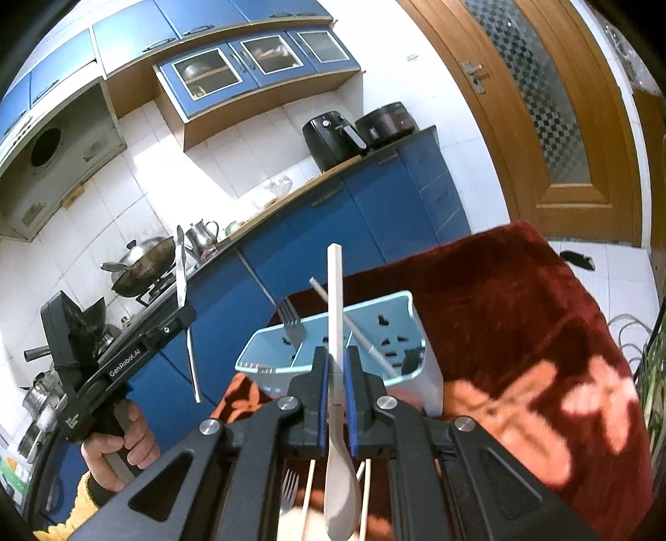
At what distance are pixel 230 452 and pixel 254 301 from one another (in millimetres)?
737

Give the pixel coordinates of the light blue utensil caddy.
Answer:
(410, 316)

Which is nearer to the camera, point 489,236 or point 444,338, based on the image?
point 444,338

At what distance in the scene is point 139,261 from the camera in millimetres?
648

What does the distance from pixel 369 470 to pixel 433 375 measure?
10.4 cm

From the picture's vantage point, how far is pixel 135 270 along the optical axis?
2.108ft

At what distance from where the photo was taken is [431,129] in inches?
45.18

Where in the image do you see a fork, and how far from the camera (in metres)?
(287, 321), 0.264 metres

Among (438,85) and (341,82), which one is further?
(341,82)

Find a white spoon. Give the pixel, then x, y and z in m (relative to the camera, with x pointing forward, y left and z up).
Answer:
[335,299], at (0.129, -0.001, -0.005)

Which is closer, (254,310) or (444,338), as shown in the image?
(444,338)

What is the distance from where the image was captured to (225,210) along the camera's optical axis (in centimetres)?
113.5

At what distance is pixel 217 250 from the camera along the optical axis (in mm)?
704

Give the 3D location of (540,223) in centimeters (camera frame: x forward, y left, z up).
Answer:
(102.4, -112.9, 36.0)

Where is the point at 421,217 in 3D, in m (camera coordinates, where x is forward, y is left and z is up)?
(1.157, -0.422, 0.346)

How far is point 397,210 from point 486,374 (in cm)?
95.8

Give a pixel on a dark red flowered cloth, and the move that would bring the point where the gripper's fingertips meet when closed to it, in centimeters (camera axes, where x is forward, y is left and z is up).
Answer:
[520, 316], offset (9.6, -20.5, 0.6)

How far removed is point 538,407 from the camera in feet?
0.471

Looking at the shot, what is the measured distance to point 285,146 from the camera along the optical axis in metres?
1.255

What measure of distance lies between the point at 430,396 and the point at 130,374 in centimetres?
25.0

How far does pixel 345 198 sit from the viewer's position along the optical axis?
91.0 cm
